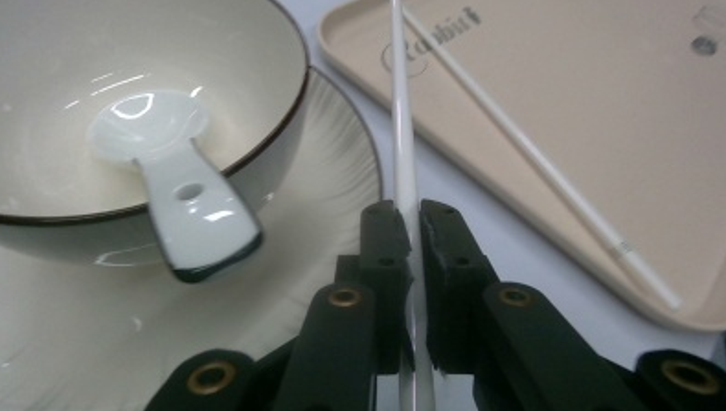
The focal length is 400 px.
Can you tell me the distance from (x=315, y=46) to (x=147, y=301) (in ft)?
0.56

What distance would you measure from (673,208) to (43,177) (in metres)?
0.29

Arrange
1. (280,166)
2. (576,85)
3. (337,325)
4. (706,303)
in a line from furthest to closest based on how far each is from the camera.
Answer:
(576,85), (706,303), (280,166), (337,325)

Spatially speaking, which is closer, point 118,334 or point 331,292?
point 331,292

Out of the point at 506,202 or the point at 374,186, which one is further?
the point at 506,202

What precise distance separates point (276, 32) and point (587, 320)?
0.17 meters

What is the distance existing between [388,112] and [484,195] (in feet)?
0.23

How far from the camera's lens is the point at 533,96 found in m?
0.25

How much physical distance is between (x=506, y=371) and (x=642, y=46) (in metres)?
0.34

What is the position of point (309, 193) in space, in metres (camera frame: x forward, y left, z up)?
(0.178, 0.024, 0.005)

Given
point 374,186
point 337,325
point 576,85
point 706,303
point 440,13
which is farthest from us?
point 440,13

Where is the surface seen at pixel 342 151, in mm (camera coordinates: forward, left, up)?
(179, 9, 24)

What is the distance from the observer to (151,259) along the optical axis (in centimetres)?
11.7

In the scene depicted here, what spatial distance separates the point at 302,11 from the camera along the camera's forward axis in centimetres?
26.6

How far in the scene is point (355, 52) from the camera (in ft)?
0.81

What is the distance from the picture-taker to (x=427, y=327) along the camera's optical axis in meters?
0.09

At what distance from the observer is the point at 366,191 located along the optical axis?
0.16m

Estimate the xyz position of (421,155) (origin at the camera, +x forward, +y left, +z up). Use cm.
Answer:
(21.2, -3.1, 2.7)

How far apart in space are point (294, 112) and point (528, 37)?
235mm

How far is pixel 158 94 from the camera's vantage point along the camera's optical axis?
163 millimetres

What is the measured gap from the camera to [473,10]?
0.29 metres

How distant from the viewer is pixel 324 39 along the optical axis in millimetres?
241
